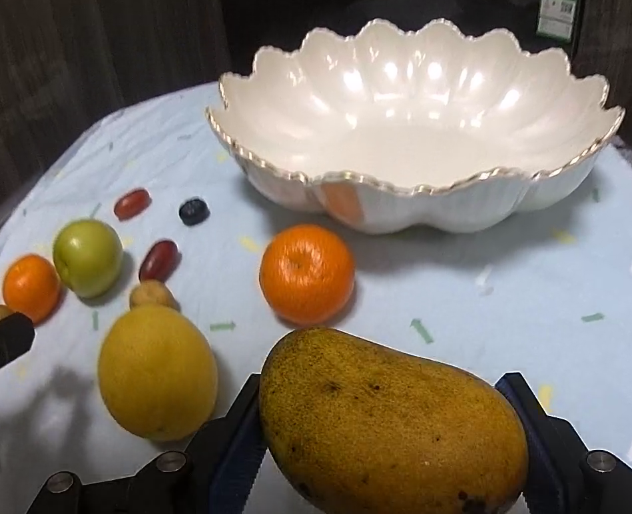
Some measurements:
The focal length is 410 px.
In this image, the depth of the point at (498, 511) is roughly 7.1 centimetres.
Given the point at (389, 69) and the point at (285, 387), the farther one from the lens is the point at (389, 69).
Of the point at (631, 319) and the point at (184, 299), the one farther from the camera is the point at (184, 299).
